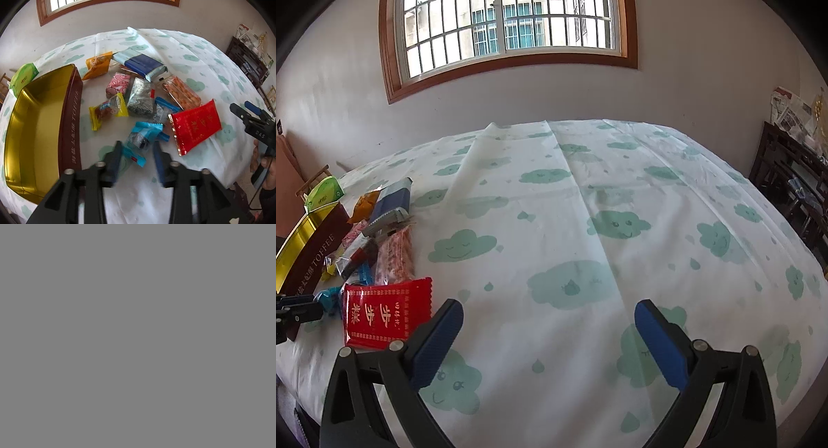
What's the as-the-crow-flies distance from the red packet at [383, 313] to the cloud-print cloth at [587, 224]?

Approximately 20cm.

Which of the red packet at [383, 313] and the cloud-print cloth at [587, 224] is at the front, depth-wise?

The red packet, by the look of it.

How much distance separates the camera from the spot at pixel [535, 316]?

14cm or so.

For the log: distance between the spot at pixel [684, 117] and the spot at pixel [535, 316]?

Approximately 157cm.

Find the distance between the spot at pixel [727, 206] and the spot at pixel [495, 367].

Around 34cm, point to point.

